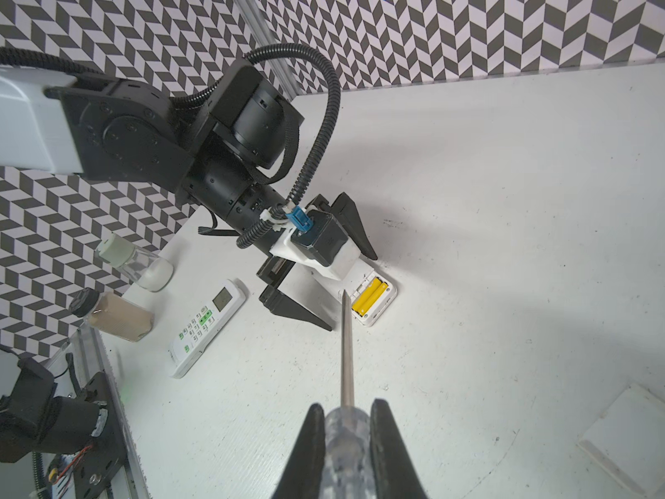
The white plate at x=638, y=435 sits 0.165 meters from the camera.
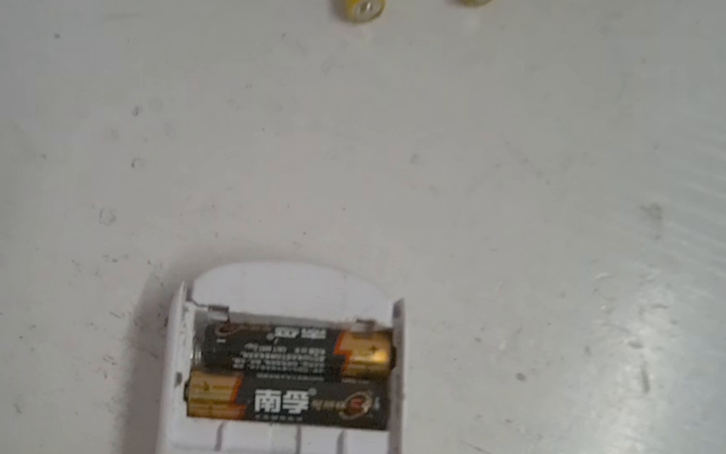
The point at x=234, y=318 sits 0.126 meters from the camera.
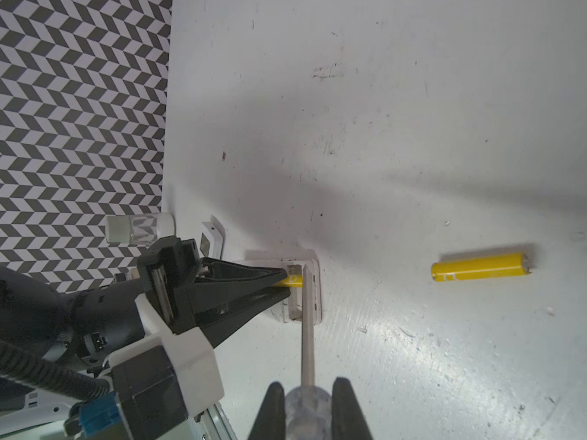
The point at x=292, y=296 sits 0.266 meters from the camera.
